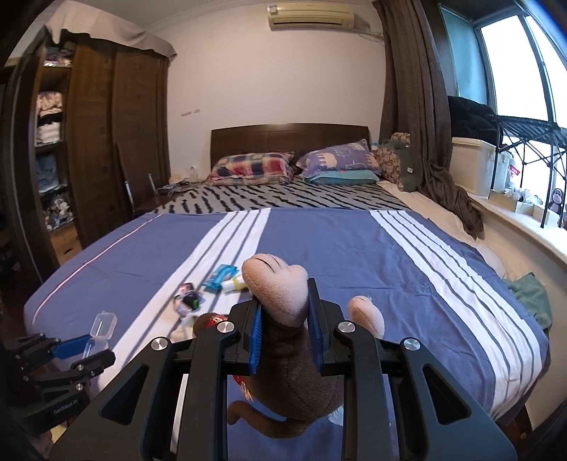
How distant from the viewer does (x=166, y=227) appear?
2.735 feet

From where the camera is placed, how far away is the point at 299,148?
183.2cm

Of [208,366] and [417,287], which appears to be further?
[417,287]

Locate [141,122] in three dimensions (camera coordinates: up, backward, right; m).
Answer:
(1.043, -1.536, -1.326)

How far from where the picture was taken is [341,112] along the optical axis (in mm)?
1734

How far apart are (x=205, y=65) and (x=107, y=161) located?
1346 millimetres

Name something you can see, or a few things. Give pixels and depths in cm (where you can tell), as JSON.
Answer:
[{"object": "brown plush monkey", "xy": [273, 275], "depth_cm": 10.5}, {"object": "wooden wardrobe", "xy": [106, 142], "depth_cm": 117.9}, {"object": "window sill", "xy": [532, 227]}]

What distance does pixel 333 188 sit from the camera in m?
1.443

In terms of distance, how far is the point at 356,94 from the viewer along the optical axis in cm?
164.5

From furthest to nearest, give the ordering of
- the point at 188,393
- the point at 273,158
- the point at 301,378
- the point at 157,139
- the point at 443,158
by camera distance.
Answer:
the point at 157,139 → the point at 273,158 → the point at 443,158 → the point at 301,378 → the point at 188,393

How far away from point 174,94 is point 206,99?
41.6 centimetres

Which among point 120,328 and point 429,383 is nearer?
point 429,383

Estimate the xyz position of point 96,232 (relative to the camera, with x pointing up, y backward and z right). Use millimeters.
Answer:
(9, -1206, -1414)

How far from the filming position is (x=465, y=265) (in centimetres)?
47.7

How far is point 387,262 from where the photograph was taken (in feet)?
1.764

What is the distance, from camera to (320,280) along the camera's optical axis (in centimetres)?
47.6

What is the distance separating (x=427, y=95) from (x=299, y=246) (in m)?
1.269

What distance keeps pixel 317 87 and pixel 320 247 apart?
1.740 metres
